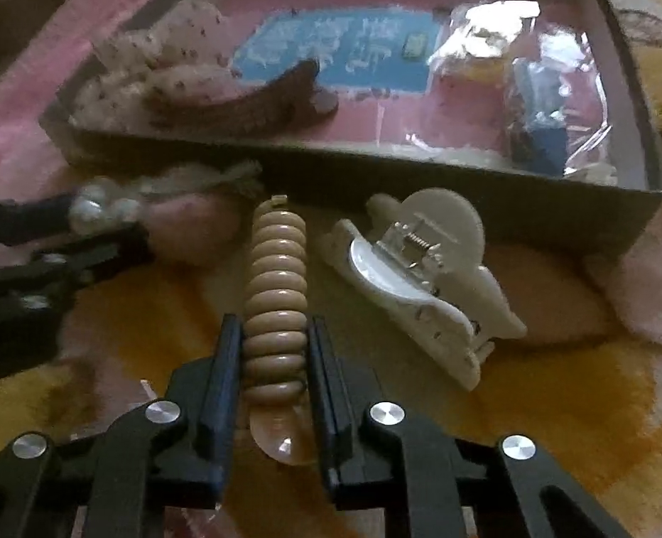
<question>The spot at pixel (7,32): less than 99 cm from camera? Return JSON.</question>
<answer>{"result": true}</answer>
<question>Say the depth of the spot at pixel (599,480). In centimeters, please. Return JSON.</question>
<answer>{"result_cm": 10.8}</answer>
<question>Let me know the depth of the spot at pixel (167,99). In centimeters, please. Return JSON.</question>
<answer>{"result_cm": 20.6}</answer>
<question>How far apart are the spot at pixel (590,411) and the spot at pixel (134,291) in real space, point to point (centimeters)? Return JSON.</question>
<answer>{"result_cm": 18.0}</answer>
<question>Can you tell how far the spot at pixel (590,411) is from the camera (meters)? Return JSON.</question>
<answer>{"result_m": 0.120}</answer>
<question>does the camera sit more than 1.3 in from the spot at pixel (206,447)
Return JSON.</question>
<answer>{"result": true}</answer>
